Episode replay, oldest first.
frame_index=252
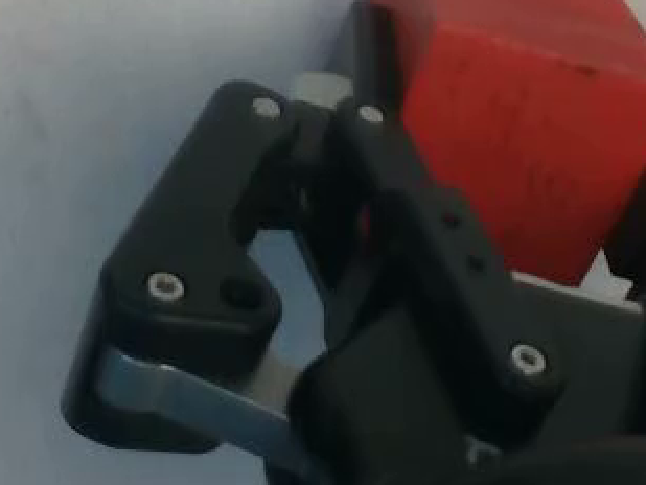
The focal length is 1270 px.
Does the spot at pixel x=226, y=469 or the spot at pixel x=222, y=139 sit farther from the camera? The spot at pixel x=226, y=469
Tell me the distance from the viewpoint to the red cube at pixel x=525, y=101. 8.5 inches
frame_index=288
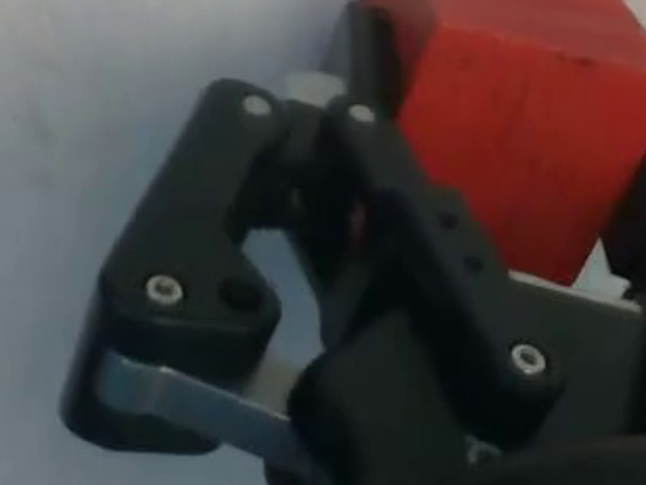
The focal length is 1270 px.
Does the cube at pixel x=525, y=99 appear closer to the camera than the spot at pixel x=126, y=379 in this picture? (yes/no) No
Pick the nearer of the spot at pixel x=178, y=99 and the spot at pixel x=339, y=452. The spot at pixel x=339, y=452
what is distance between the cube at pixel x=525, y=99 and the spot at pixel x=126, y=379 3.8 inches
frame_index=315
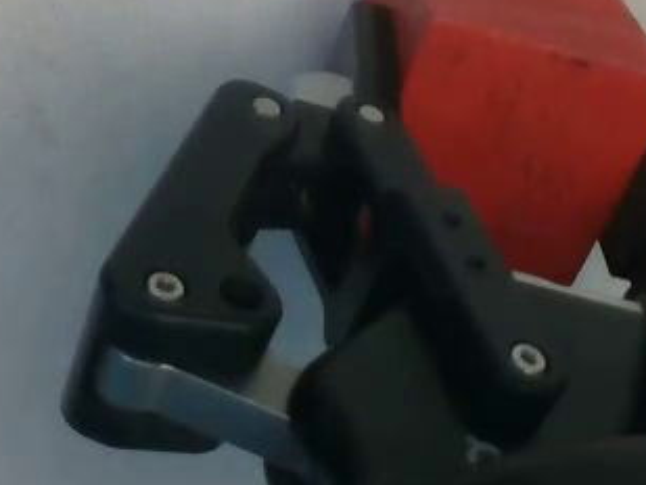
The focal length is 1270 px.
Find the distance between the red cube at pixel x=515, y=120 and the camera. 8.6 inches
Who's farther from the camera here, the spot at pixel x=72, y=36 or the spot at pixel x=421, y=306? The spot at pixel x=72, y=36
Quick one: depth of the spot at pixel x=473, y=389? 5.7 inches
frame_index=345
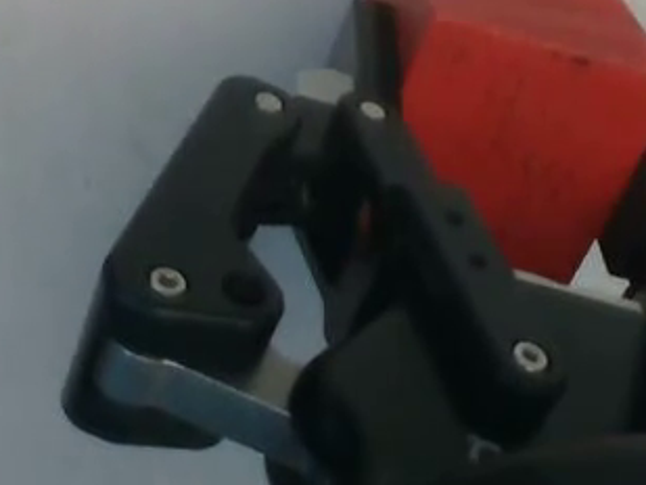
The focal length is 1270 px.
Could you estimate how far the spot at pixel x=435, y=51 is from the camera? 8.4 inches
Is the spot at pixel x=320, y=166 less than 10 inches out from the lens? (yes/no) Yes
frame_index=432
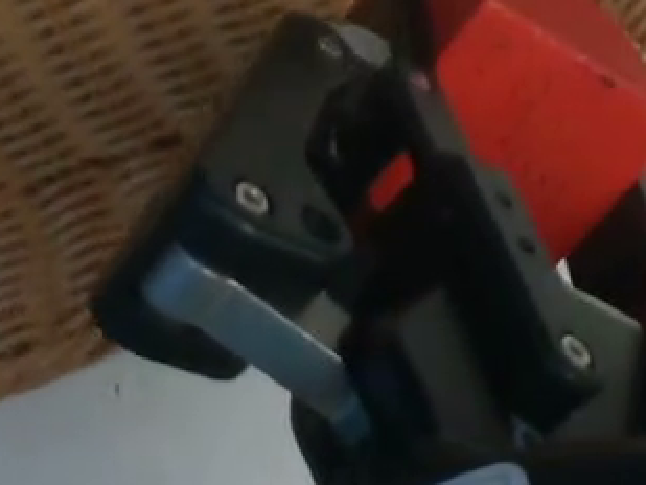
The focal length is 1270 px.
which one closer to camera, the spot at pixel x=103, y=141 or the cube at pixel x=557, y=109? The cube at pixel x=557, y=109
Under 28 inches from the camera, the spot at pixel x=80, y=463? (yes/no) Yes
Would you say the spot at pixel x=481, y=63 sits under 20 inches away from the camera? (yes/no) Yes
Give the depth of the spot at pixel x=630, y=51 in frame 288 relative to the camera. 8.8 inches
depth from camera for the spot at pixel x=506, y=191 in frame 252 8.8 inches
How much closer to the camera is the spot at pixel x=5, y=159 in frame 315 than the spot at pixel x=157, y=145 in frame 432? 4.0 inches
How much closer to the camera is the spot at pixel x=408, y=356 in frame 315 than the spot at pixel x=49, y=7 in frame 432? 7.7 inches
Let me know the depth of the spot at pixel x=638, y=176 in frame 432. 8.9 inches
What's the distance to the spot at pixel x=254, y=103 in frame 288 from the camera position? 7.8 inches
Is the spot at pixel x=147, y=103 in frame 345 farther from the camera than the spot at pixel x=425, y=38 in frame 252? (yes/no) Yes
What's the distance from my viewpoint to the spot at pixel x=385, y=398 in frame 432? 5.6 inches
